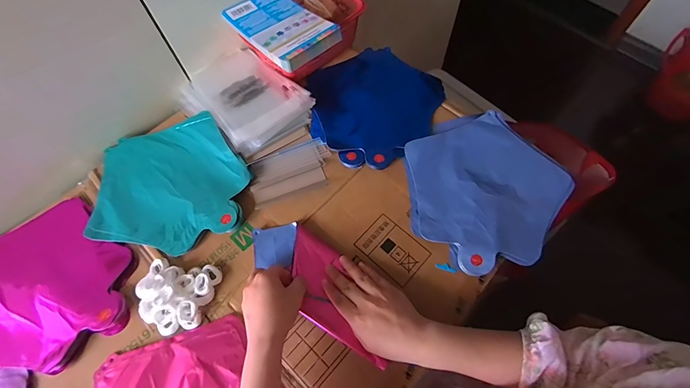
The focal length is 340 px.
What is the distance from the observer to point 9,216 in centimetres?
55.7

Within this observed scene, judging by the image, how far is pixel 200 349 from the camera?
1.390ft

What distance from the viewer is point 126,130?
62.4 centimetres

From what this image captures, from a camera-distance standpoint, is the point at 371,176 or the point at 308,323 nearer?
the point at 308,323

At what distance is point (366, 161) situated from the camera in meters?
0.541

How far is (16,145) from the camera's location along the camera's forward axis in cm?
55.6

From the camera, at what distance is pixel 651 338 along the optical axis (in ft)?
1.149

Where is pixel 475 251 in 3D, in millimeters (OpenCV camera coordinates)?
(181, 79, 471)

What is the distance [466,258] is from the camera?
0.467 metres

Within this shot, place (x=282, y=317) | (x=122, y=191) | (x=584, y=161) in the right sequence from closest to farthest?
(x=282, y=317), (x=122, y=191), (x=584, y=161)

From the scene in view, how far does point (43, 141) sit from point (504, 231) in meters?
0.757

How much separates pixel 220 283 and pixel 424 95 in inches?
18.15

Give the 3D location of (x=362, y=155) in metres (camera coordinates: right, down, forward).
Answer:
(0.028, -0.062, 0.544)

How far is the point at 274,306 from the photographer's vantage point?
380 millimetres

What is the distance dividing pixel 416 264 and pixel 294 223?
0.608ft

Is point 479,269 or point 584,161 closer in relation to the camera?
point 479,269

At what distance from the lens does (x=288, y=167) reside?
21.66 inches

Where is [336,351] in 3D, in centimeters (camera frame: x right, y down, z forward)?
(-1.1, 20.0, 43.2)

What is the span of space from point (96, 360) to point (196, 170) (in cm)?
28.9

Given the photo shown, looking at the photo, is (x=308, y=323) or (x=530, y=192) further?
(x=530, y=192)

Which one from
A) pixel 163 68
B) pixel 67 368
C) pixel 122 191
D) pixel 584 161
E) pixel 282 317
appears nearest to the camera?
pixel 282 317

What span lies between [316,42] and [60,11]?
0.417 metres

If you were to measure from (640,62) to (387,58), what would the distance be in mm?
1895
